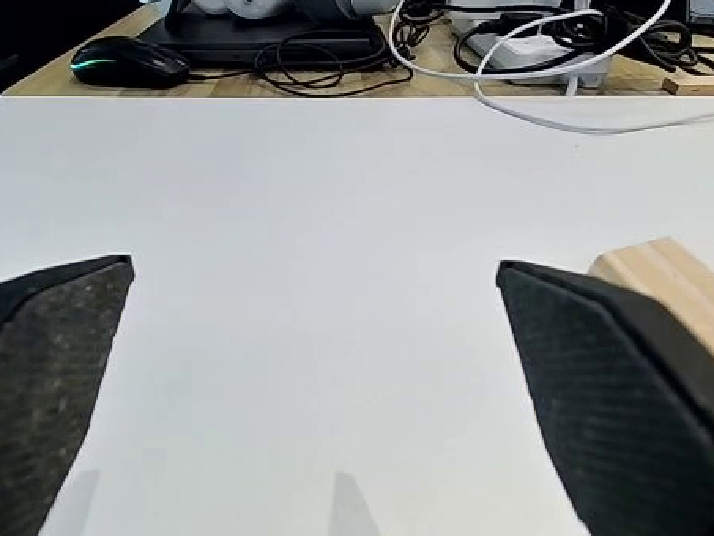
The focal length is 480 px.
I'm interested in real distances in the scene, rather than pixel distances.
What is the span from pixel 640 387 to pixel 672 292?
151mm

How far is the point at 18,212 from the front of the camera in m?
0.27

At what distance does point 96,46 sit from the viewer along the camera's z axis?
0.45 metres

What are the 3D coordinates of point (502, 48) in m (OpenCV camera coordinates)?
(0.140, -0.214, 0.475)

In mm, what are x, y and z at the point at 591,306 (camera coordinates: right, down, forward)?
(33, 5, 71)

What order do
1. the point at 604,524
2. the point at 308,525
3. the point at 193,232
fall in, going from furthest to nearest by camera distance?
1. the point at 193,232
2. the point at 308,525
3. the point at 604,524

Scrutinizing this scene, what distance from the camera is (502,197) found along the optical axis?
292 mm

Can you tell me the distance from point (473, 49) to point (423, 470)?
19.01 inches

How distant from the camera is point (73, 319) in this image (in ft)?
0.24

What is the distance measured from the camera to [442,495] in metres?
0.15

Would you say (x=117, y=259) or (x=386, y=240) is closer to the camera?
(x=117, y=259)

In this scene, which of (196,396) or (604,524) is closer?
(604,524)

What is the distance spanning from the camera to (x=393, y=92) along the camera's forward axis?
0.45 meters

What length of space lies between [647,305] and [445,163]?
26.5 centimetres

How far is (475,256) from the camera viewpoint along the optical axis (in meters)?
0.24

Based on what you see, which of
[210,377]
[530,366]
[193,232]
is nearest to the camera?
[530,366]

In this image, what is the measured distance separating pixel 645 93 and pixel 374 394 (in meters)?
0.43

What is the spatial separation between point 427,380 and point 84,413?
128 millimetres

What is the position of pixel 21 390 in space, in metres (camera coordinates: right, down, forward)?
(-0.045, 0.017, 0.061)

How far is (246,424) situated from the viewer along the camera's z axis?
0.16 m

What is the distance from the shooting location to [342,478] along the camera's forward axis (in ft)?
0.49

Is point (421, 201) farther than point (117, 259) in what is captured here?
Yes

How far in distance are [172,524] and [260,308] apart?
93 mm
